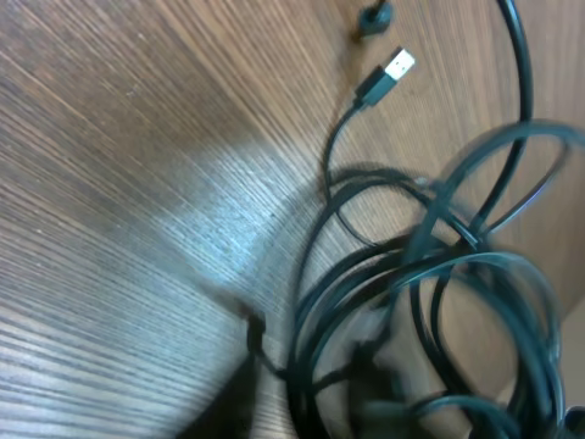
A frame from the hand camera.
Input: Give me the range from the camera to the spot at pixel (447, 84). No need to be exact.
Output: I'd say 24 cm.
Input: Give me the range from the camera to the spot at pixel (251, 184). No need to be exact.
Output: I'd say 20 cm.
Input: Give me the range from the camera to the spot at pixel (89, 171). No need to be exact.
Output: I'd say 15 cm.
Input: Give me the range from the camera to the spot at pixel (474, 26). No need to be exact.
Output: I'd say 23 cm.
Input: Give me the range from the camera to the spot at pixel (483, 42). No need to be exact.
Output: I'd say 24 cm.
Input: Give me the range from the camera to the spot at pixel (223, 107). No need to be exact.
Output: I'd say 17 cm.
